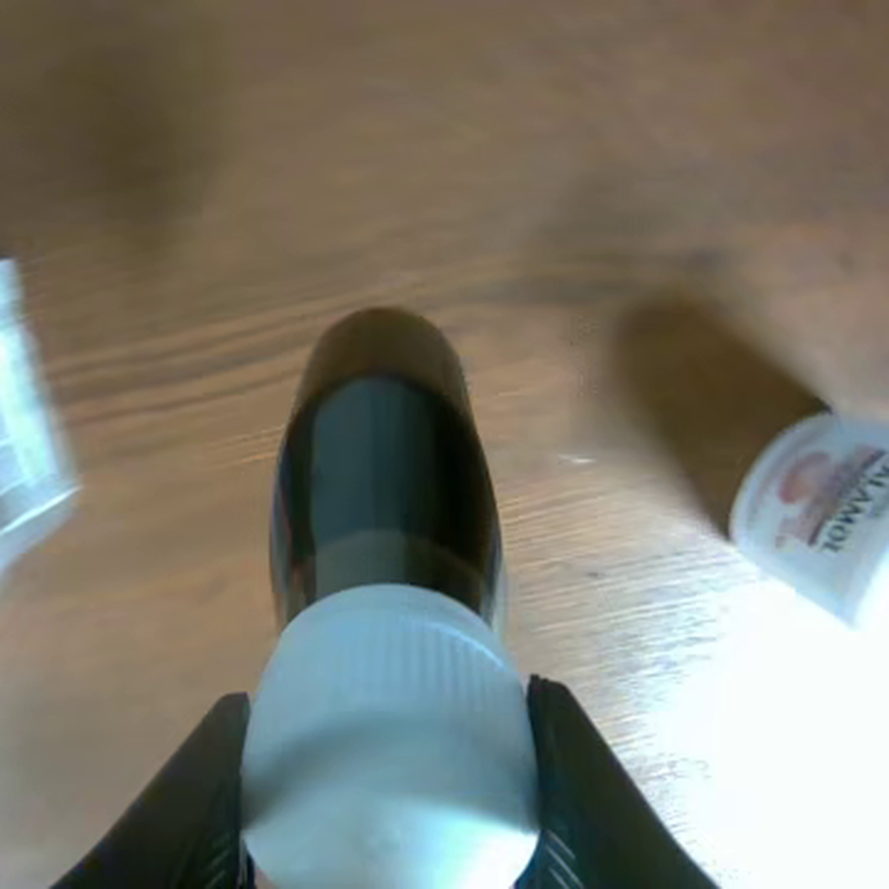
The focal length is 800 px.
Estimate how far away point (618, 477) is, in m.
0.309
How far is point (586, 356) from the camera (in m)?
0.303
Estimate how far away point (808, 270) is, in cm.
29.3
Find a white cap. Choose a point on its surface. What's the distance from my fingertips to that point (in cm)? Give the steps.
Where the fingertips would meet: pixel (351, 735), depth ≈ 9.5 cm
White cap: pixel (391, 751), depth ≈ 7.8 cm
Ahead = object depth − fingertip depth = 7.8 − 9.5 = -1.7 cm
Right of the fingertips ≈ 0.4 cm
Down from the fingertips ≈ -0.5 cm
Distance = √(ahead² + right² + down²) = √((-1.7)² + 0.4² + (-0.5)²) = 1.8 cm
